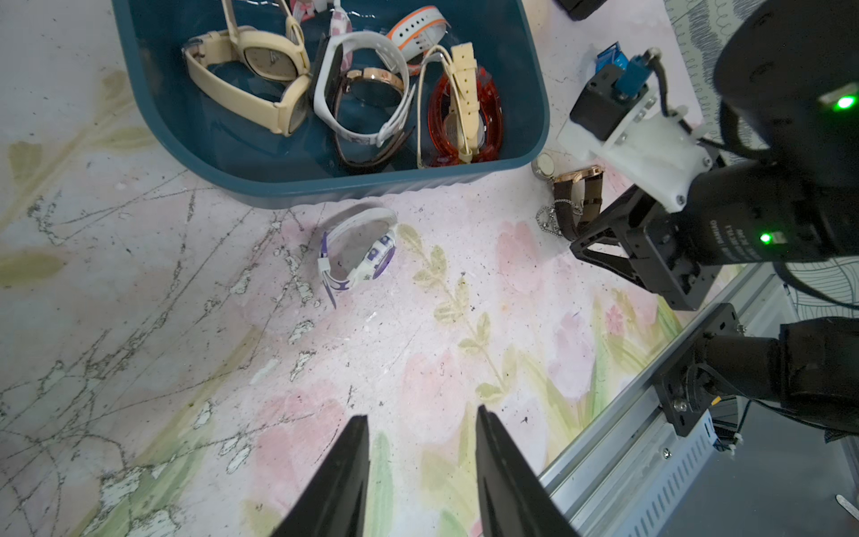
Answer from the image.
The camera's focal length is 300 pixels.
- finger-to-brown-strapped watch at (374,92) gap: 22cm
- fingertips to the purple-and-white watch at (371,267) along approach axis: 11cm
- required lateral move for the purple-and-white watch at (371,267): left
